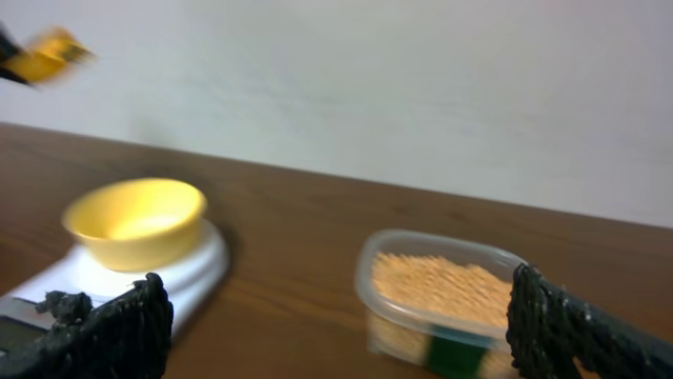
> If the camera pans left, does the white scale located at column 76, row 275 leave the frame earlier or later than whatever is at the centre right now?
Later
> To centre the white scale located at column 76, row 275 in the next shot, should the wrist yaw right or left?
Left
